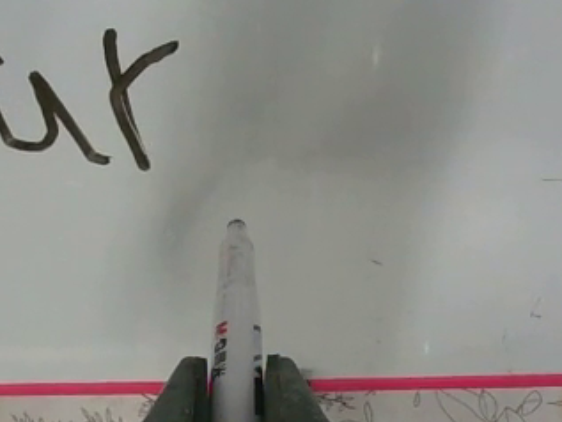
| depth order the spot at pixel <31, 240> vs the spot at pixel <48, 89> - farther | The spot at pixel <31, 240>. |
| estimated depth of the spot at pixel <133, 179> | 21.2 cm. |
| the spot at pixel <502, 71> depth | 19.2 cm. |
